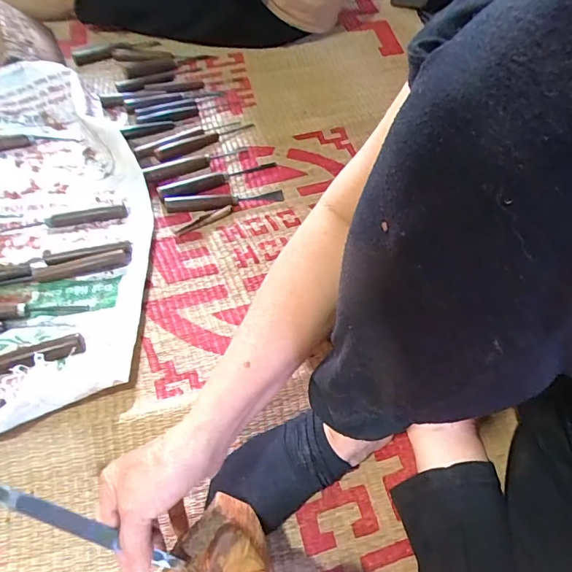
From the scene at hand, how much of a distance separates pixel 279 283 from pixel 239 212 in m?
0.323

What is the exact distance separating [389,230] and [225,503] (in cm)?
32.0

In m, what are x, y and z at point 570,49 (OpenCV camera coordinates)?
(0.071, -0.059, 0.110)

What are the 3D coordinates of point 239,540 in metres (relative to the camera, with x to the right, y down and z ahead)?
(-0.037, 0.203, 0.349)

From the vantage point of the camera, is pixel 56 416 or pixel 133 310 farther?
pixel 133 310

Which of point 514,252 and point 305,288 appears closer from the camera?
point 514,252

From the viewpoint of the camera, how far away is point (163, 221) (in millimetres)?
621

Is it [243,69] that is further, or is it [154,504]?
[243,69]

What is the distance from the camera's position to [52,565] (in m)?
0.396

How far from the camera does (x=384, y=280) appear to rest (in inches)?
7.07

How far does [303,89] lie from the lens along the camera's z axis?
31.14 inches

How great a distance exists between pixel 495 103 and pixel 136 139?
2.192 feet

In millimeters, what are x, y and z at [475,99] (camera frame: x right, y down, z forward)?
(54, -53, 124)

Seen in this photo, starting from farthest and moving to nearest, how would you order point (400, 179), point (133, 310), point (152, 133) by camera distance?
point (152, 133) > point (133, 310) > point (400, 179)

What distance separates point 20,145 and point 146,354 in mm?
411

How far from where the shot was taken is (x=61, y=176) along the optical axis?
2.119ft

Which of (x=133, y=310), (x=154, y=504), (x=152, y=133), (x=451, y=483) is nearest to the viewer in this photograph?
(x=154, y=504)

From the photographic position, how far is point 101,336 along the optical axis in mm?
516

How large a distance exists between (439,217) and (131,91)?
0.736 m

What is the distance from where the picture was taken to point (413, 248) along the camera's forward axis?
0.152 m

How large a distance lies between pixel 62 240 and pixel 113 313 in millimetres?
138

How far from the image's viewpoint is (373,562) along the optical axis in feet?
1.348

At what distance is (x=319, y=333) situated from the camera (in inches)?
13.38
